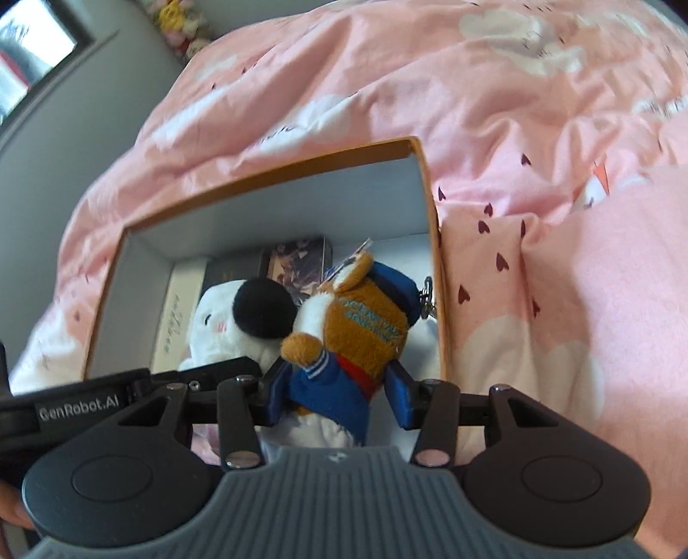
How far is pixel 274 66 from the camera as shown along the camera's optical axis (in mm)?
350

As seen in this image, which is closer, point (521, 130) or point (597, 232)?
point (597, 232)

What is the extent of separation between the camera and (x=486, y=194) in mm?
260

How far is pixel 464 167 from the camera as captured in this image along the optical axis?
27.7cm

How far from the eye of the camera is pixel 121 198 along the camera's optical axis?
40.4 cm

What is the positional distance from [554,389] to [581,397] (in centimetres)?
3.0

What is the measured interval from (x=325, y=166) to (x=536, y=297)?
0.17m

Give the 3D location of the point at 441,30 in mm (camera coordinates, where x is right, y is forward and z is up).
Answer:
(133, 303, 339)

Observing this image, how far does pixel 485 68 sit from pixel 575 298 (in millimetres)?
271

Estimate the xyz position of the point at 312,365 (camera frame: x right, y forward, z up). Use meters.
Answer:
(-0.010, 0.109, -0.026)

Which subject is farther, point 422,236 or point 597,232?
point 422,236

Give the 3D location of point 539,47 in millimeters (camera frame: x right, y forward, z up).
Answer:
(294, 300, 357)

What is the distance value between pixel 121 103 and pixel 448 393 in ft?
6.07

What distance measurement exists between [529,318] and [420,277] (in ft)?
0.32

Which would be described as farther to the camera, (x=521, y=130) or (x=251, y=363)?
(x=521, y=130)

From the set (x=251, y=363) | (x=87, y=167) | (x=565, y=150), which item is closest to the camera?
(x=251, y=363)

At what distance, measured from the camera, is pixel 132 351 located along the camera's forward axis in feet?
0.91

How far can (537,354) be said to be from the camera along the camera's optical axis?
190 mm

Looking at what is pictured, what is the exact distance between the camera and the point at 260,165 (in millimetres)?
368

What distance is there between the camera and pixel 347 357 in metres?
0.12

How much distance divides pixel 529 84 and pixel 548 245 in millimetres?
234

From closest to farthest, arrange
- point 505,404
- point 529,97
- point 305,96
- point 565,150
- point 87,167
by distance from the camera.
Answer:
1. point 505,404
2. point 565,150
3. point 529,97
4. point 305,96
5. point 87,167

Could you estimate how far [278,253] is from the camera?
301mm
